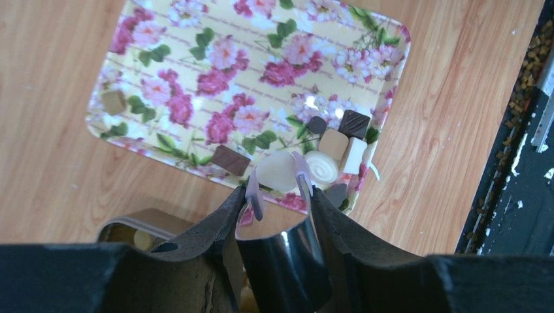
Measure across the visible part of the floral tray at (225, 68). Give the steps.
Physical size ≈ 29.6 cm
Edge pixels: (113, 37), (381, 126)
Size in pixels = sqrt((381 - 113)^2 + (126 - 37)^2) = 282 px
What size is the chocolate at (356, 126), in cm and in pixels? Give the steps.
Physical size ≈ 2.6 cm
Edge pixels: (341, 121), (366, 129)
Size in pixels = sqrt((366 - 341)^2 + (129 - 121)^2) = 26 px
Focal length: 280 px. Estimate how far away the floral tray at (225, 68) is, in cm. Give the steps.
Distance = focal length * physical size / size in pixels = 280 * 29.6 / 282 = 29.4 cm
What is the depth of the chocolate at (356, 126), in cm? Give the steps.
Distance = focal length * physical size / size in pixels = 280 * 2.6 / 26 = 28.0 cm
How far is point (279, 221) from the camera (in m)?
0.296
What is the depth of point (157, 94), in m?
0.306
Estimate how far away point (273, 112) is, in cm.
29.7
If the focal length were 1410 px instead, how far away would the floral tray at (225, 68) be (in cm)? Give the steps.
Distance = focal length * physical size / size in pixels = 1410 * 29.6 / 282 = 148.0 cm
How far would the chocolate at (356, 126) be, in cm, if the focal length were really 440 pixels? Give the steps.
Distance = focal length * physical size / size in pixels = 440 * 2.6 / 26 = 44.0 cm
